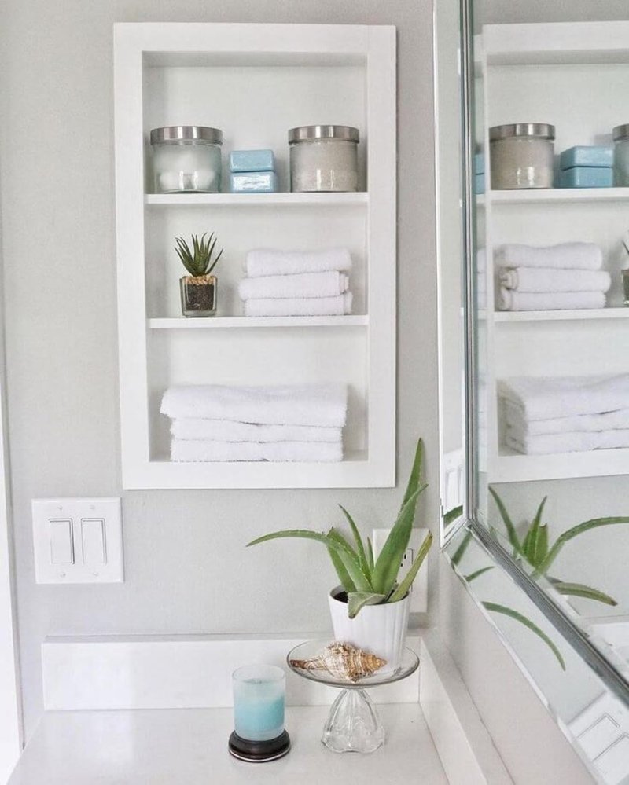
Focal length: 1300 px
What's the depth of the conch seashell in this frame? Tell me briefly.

Somewhere near 1.54 m.

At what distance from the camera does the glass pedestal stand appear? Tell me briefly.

Approximately 1.59 m.

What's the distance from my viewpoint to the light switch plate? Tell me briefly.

Close to 1.71 m.

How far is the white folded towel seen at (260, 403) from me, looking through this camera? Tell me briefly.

Close to 1.65 m.

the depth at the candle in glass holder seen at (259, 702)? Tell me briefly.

Approximately 1.55 m.

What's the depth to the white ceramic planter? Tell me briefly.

Around 1.57 m.

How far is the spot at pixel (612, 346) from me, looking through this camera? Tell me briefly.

Depth: 1.05 m.

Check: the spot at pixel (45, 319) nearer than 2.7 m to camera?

Yes

